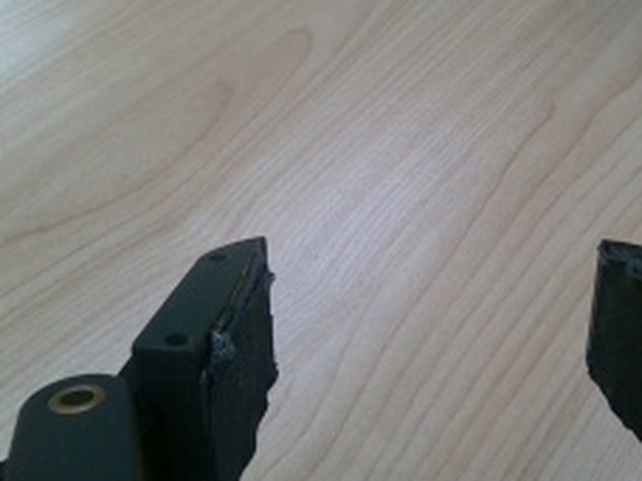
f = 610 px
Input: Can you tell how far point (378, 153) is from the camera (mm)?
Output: 225
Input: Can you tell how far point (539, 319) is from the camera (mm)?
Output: 201
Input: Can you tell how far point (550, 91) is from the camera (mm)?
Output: 250
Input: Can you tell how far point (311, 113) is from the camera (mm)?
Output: 230
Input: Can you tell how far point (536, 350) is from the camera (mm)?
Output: 196
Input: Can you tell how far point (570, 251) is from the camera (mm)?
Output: 215
